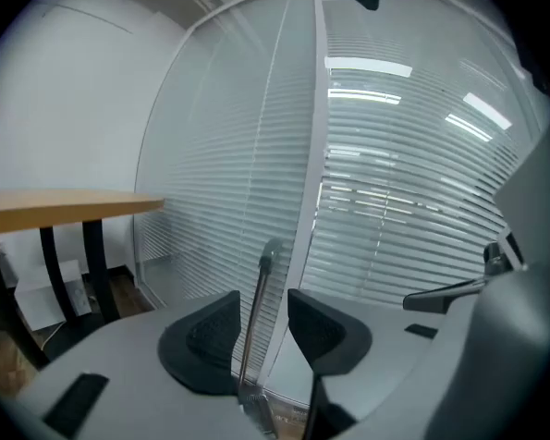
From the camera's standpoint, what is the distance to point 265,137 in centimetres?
33.4

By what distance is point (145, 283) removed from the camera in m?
0.61

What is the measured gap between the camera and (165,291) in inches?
20.40

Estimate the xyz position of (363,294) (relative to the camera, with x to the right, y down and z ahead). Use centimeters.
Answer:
(20.0, 16.4, 26.2)

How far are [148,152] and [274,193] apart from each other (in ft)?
2.48

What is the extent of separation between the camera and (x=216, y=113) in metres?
0.39

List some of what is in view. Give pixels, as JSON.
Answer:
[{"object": "handle", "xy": [256, 300]}]

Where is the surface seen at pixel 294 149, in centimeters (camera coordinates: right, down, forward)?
(4.7, -16.8, 31.0)

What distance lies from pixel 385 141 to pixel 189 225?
60.1cm

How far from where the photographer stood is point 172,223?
0.46 m

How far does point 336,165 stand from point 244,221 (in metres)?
0.26

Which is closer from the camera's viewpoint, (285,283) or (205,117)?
(285,283)

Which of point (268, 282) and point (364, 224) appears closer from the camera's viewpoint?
point (364, 224)

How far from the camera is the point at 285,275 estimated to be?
32.3 centimetres

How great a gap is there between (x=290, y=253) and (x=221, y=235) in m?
0.21

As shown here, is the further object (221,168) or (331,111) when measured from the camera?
(221,168)

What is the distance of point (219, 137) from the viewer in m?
0.38

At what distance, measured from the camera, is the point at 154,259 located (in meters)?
0.53
